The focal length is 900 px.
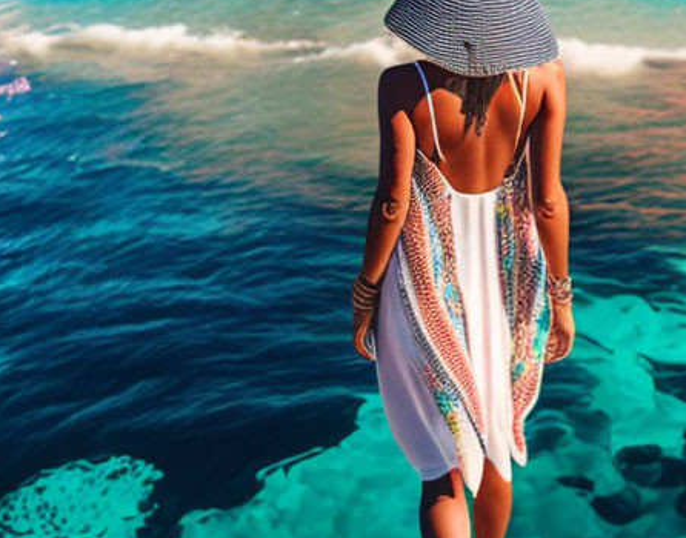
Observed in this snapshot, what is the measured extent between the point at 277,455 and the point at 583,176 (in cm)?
372

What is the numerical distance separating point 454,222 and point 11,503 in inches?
110

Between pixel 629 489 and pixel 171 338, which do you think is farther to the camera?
pixel 171 338

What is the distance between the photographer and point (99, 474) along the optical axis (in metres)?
4.37

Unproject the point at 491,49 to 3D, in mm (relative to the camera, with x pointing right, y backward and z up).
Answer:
(360, -2121, 531)

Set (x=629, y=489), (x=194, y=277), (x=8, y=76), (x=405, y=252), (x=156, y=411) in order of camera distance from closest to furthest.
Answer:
(x=405, y=252), (x=629, y=489), (x=156, y=411), (x=194, y=277), (x=8, y=76)

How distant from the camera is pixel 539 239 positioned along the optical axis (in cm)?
254

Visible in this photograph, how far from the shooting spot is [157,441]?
4553mm

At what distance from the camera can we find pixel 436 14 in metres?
2.14

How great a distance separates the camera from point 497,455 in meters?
2.59

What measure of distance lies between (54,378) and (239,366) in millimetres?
993

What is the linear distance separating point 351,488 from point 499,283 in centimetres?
191

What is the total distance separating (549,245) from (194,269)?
391cm

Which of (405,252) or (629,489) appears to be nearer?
(405,252)

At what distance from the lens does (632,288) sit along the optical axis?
5.43 metres

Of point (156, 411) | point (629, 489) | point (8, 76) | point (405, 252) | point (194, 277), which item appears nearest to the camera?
point (405, 252)

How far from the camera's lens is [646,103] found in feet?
27.5

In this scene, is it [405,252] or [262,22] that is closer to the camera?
[405,252]

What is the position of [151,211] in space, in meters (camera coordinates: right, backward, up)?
(-1.47, -7.00, 0.45)

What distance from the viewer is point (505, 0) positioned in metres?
2.13

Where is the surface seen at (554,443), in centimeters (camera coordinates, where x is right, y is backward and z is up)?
(100, -430, -81)

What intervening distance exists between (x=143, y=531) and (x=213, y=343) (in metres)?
1.51

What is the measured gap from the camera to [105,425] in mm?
4696
